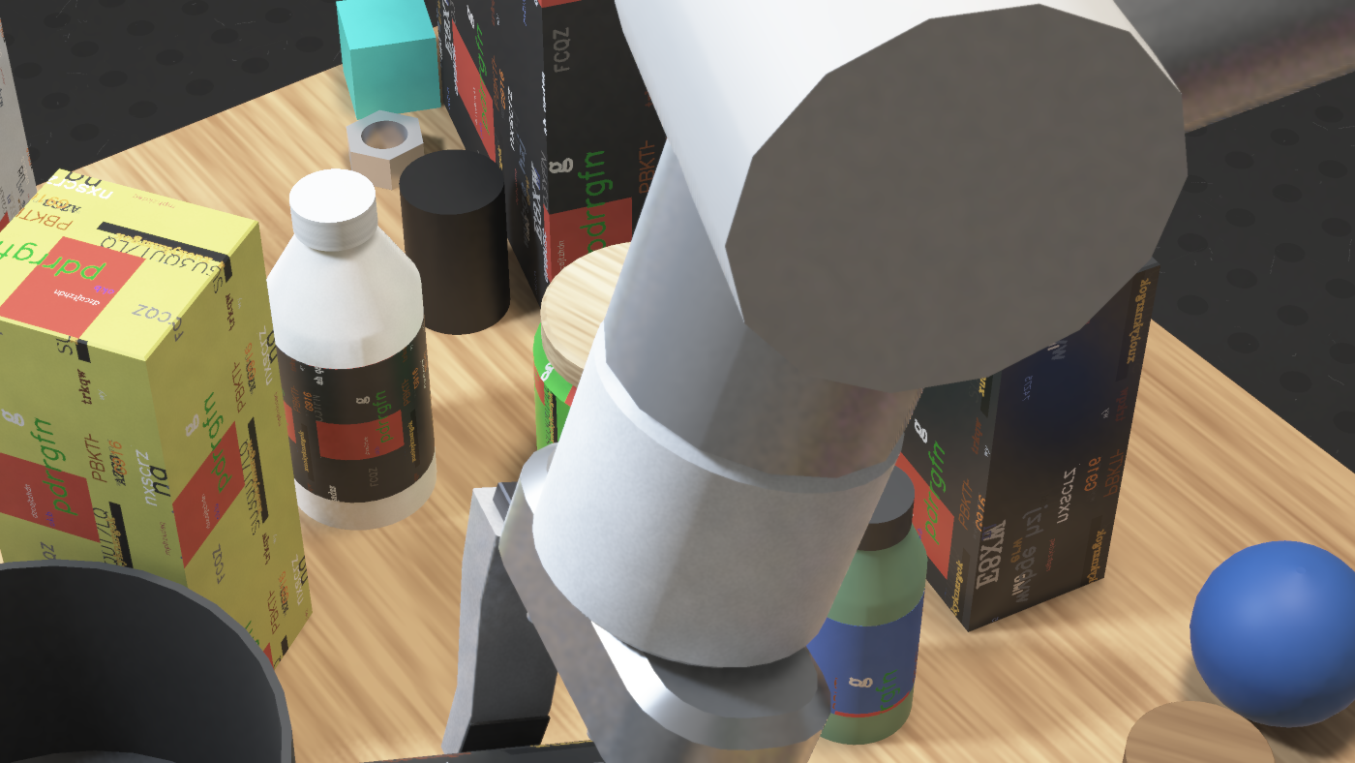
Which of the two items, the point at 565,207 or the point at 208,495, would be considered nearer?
the point at 208,495

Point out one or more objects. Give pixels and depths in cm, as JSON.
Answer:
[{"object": "block", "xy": [388, 55], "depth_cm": 112.0}, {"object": "box", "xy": [148, 401], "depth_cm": 75.5}]

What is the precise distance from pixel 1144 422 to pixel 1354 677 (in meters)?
0.176

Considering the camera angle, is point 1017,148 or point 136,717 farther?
point 136,717

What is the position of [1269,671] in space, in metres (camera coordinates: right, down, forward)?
(0.200, 0.098, 0.843)

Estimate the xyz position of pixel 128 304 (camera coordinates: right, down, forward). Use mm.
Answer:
(-167, -23, 761)

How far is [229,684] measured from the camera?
81.0 cm

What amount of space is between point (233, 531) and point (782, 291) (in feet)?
1.515

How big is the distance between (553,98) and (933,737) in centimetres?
27.9

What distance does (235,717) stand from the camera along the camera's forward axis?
2.691ft

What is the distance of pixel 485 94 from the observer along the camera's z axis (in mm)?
1053

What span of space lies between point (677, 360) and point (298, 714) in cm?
47.4

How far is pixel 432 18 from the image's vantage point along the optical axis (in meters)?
2.367

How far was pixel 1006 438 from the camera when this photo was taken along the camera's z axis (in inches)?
33.43

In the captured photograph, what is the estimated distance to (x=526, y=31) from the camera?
952mm

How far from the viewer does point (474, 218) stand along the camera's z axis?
0.993 m

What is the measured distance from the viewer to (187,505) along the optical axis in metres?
0.795

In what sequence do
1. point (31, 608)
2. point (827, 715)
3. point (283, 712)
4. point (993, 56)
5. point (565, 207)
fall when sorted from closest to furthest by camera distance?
point (993, 56) → point (827, 715) → point (283, 712) → point (31, 608) → point (565, 207)
